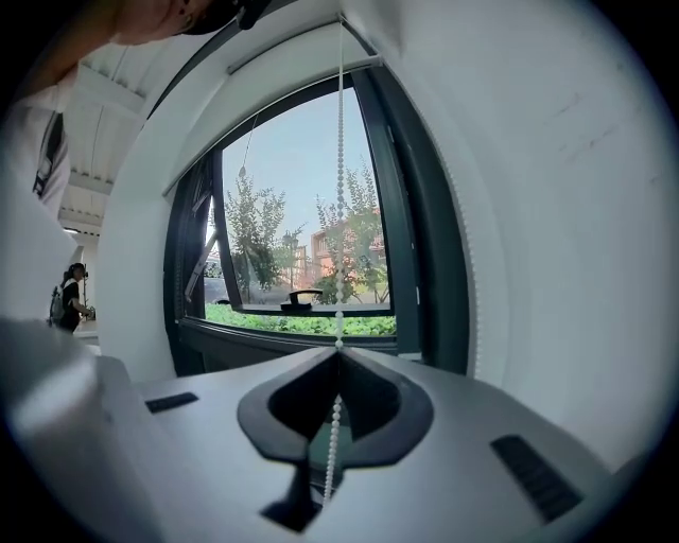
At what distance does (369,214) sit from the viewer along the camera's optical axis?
0.42m

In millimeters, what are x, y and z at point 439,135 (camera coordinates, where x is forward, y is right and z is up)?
(140, 120, 160)

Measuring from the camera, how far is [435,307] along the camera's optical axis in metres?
0.17

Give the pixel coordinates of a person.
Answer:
(71, 292)

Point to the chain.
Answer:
(340, 212)

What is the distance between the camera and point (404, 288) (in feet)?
0.66

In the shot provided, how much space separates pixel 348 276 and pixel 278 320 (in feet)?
1.05

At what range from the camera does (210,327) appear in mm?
330

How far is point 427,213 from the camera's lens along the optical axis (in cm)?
17.2

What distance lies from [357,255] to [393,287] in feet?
0.81

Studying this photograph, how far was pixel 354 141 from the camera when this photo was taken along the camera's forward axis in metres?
0.39

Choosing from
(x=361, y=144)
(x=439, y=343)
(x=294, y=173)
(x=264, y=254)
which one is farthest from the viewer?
(x=264, y=254)

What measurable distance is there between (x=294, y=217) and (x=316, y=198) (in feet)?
0.31

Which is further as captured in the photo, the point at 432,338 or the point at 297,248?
the point at 297,248

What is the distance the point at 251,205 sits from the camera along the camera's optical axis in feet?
1.75

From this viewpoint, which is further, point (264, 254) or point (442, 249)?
point (264, 254)

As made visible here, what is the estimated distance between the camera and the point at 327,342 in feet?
0.78

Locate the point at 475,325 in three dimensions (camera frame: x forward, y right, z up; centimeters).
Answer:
(13.0, 13.9, -5.8)

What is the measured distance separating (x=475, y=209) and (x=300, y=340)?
29.1 centimetres
